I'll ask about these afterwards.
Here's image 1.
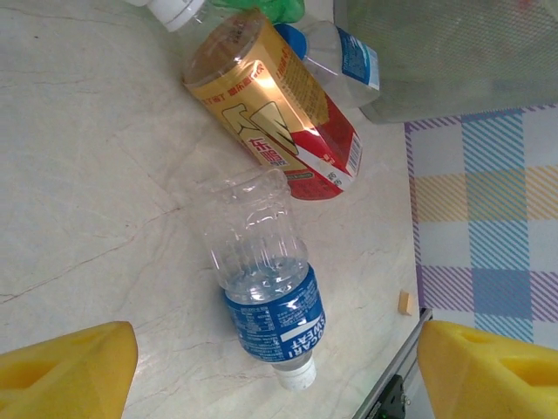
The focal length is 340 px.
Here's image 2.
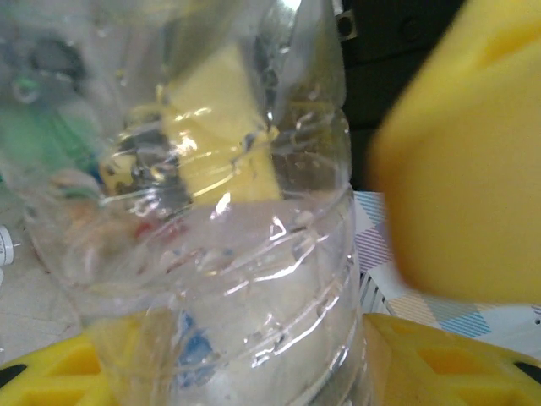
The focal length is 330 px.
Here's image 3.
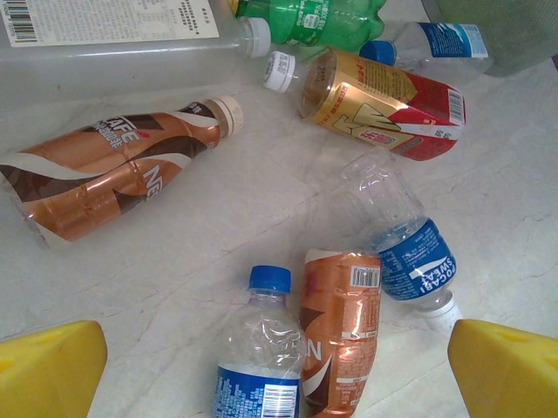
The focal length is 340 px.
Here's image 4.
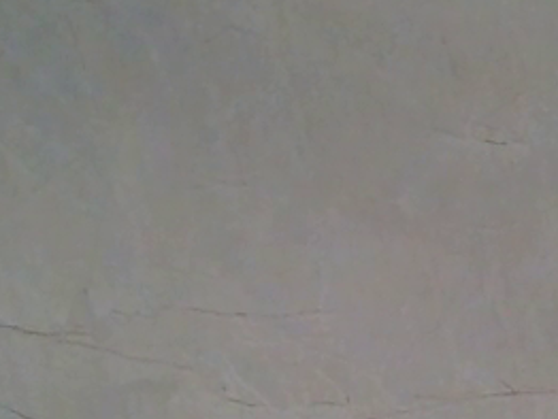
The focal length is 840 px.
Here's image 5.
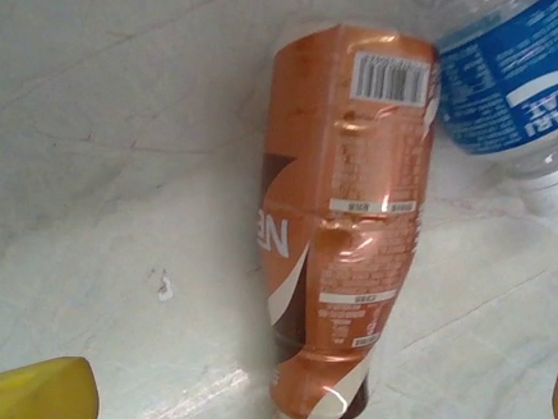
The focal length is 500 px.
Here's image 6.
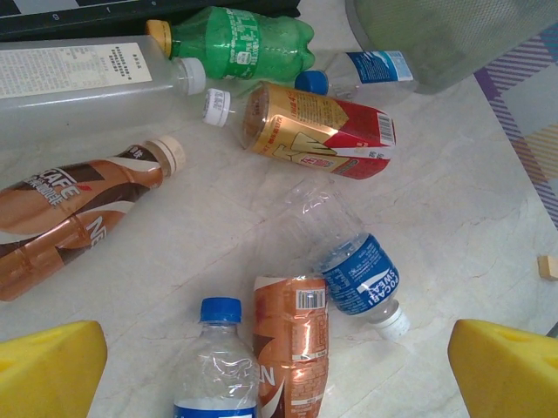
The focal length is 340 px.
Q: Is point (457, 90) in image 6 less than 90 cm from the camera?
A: Yes.
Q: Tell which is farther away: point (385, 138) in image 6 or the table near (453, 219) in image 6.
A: the table near (453, 219) in image 6
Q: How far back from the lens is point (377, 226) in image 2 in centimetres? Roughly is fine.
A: About 72 cm.
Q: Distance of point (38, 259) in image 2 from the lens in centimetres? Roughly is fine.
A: 30 cm.
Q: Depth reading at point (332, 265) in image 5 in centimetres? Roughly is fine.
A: 16 cm, roughly.
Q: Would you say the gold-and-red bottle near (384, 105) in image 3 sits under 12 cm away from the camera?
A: No.
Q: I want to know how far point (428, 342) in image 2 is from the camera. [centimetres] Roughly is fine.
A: 7 cm.
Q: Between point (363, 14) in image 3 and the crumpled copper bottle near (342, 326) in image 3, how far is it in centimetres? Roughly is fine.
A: Approximately 27 cm.
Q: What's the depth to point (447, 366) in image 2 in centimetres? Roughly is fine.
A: 7 cm, roughly.
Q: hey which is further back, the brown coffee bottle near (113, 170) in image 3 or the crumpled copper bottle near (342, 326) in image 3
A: The crumpled copper bottle is further away.
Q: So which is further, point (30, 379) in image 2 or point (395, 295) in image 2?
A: Point (395, 295) in image 2 lies farther out.
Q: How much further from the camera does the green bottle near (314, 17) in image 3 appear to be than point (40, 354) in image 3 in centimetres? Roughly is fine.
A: My estimate is 22 cm.
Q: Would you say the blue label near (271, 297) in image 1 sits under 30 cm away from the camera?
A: Yes.
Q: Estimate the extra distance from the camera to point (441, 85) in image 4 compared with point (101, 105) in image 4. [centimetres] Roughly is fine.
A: Looks like 4 cm.
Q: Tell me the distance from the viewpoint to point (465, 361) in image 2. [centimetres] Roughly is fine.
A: Its depth is about 7 cm.
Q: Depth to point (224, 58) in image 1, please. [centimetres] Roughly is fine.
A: Looks like 19 cm.
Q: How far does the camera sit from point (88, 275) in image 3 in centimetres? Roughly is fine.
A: 23 cm, roughly.
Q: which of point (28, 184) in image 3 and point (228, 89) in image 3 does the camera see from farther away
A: That's point (228, 89) in image 3.
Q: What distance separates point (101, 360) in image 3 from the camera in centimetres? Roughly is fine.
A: Estimated at 9 cm.
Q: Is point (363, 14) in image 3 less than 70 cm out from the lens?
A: Yes.
